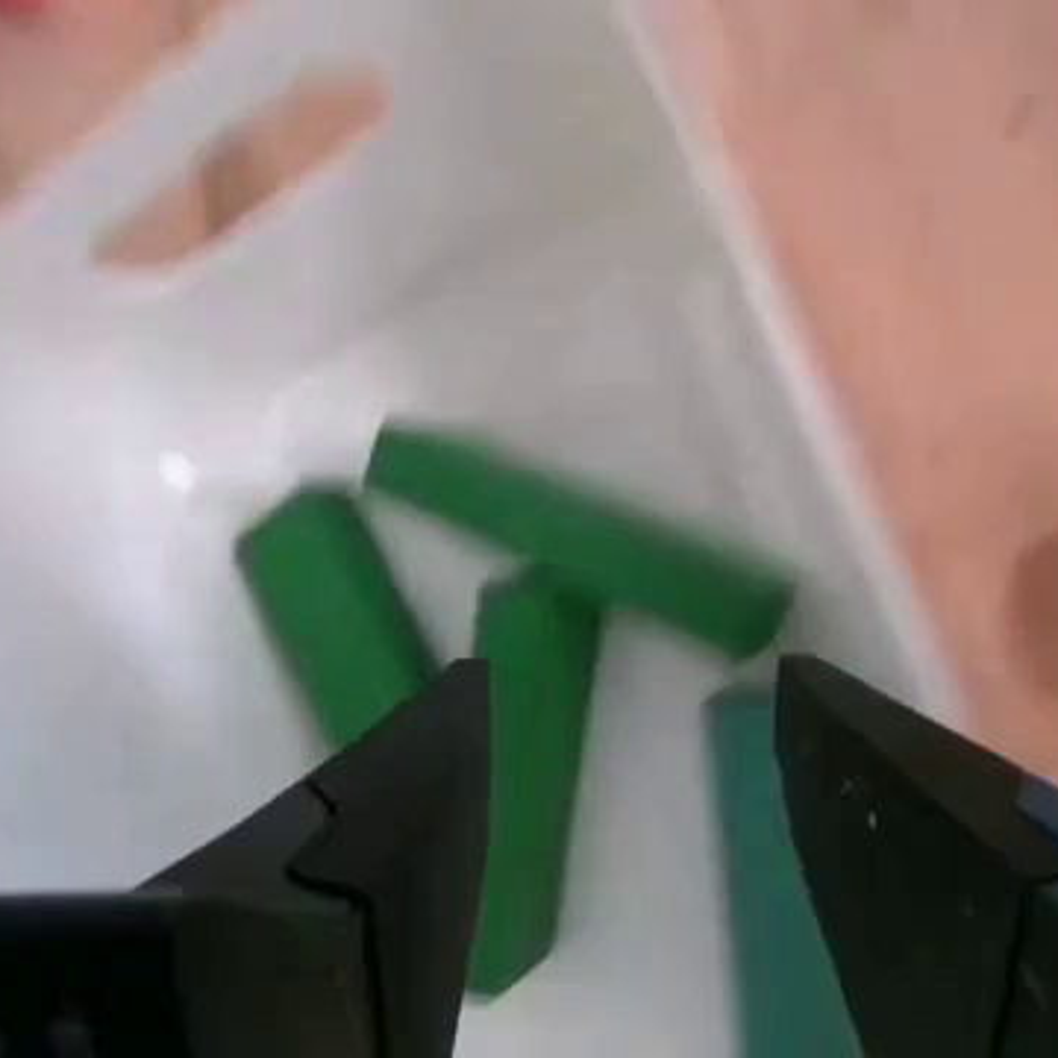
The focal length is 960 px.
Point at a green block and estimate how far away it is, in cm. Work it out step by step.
Position in the image: (642, 562)
Edge pixels: (374, 449), (779, 622)
Size in the image = sqrt((779 - 374)^2 + (622 - 449)^2) = 440 px
True size: about 8.0 cm
Distance from the camera = focal length * true size / size in the image = 960 * 8.0 / 440 = 17.5 cm
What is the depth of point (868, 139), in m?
0.165
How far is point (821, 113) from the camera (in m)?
0.168
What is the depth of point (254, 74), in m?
0.126
